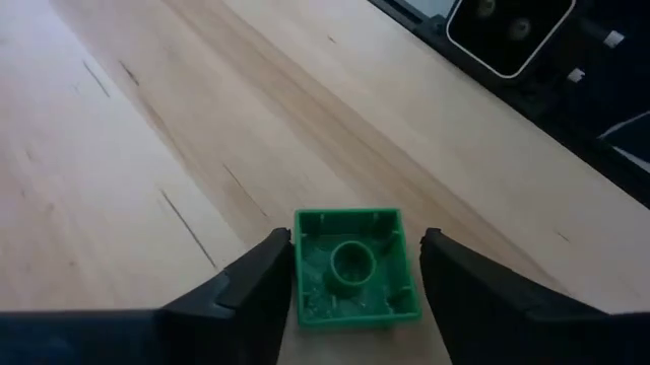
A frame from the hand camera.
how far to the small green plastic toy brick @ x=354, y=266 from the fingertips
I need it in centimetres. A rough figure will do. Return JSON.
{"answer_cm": 1}
